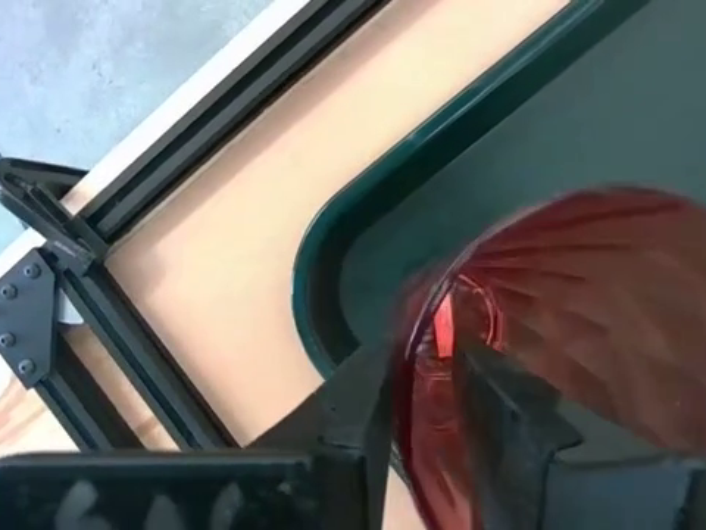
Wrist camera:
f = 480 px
What is the distance between the camera and the point at <549, 115>?
(A) 553 millimetres
(B) 275 millimetres
(C) 390 millimetres
(D) 784 millimetres
(B)
Along the optical axis, what's the offset from the point at <475, 377> to the point at <500, 133>?
(A) 200 millimetres
(B) 120 millimetres
(A)
Determine the distance from the point at <130, 159> to the point at <384, 64>.
(A) 80 millimetres
(B) 175 millimetres
(B)
